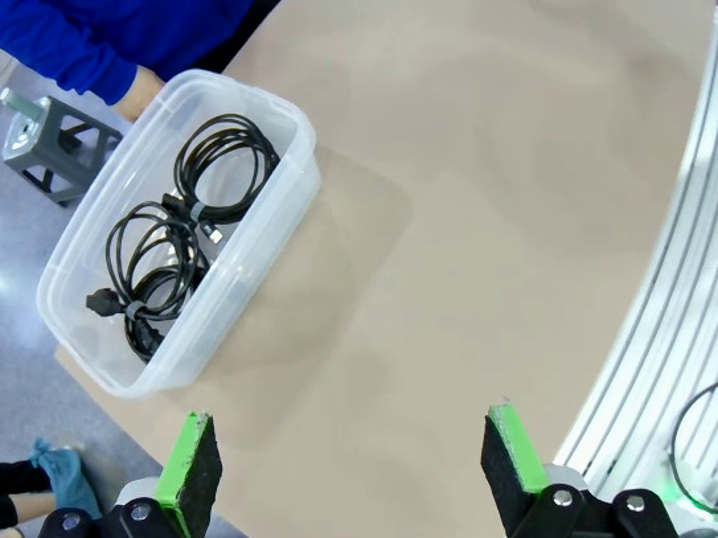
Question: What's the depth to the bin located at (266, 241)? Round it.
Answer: ~0.48 m

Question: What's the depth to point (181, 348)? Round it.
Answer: ~0.43 m

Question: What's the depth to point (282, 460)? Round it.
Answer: ~0.47 m

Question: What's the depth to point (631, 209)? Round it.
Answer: ~0.46 m

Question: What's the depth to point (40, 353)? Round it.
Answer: ~1.69 m

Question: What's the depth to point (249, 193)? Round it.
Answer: ~0.51 m

